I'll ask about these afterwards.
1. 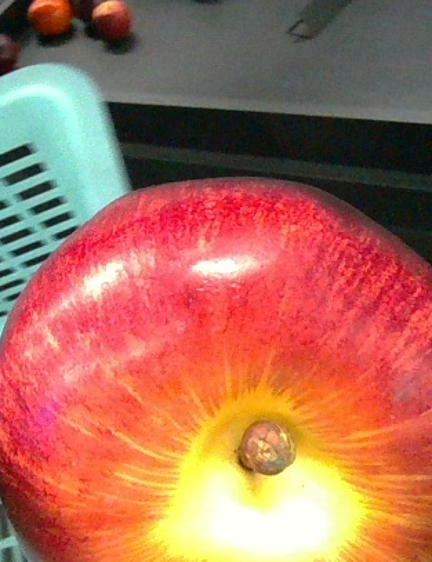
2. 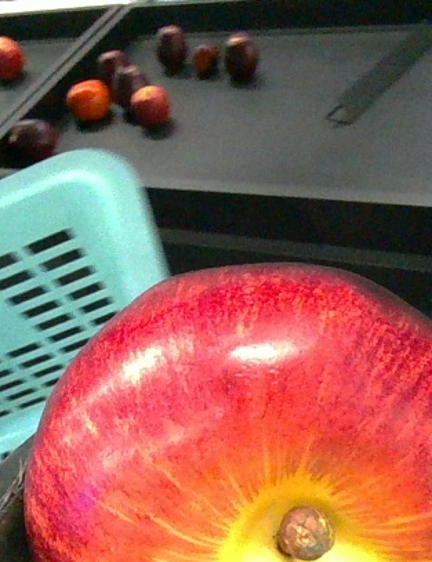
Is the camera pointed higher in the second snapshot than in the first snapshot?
yes

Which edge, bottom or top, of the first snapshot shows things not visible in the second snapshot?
bottom

